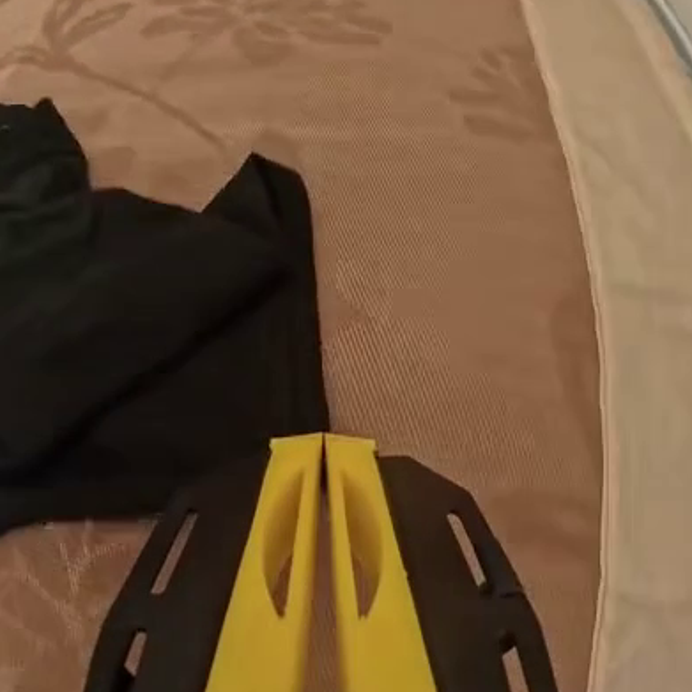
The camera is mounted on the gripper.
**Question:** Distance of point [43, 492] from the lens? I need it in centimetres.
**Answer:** 18.2 centimetres or so.

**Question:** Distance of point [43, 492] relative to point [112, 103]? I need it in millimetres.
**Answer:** Just about 246 millimetres.

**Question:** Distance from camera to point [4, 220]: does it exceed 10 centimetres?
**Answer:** yes

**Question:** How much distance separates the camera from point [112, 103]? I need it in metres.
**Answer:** The camera is 0.287 metres from point [112, 103].

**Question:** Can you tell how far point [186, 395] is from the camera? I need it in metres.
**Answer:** It's roughly 0.200 metres from the lens.

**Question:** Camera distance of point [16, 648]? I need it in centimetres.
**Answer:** About 15.6 centimetres from the camera.

